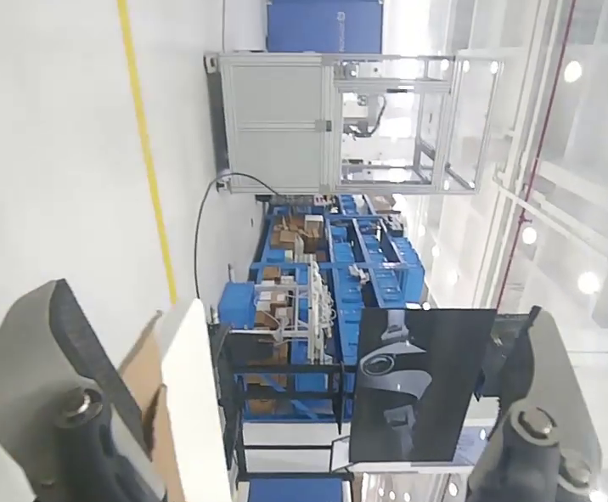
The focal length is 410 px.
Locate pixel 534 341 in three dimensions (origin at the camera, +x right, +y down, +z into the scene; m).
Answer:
(0.059, 0.023, 0.100)

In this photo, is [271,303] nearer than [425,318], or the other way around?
[425,318]

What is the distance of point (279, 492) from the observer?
141.80 inches

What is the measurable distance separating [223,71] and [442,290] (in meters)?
5.562

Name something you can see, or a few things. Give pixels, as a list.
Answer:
- carton (145, 378)

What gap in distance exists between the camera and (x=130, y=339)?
159.3 cm

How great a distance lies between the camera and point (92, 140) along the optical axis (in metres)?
1.373

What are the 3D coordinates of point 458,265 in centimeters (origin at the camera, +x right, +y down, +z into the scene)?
(267.8, 24.7, 695.3)

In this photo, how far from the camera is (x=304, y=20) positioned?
17.552ft

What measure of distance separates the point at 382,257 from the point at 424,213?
8.236ft

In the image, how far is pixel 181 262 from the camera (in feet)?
7.423

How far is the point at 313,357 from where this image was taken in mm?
2927

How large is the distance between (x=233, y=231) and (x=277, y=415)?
168.9 cm

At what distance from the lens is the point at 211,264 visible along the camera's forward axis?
9.746 feet

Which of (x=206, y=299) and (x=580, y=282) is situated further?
(x=580, y=282)

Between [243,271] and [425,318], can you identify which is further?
[243,271]

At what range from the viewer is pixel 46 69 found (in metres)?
1.122

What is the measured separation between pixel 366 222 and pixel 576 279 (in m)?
2.925
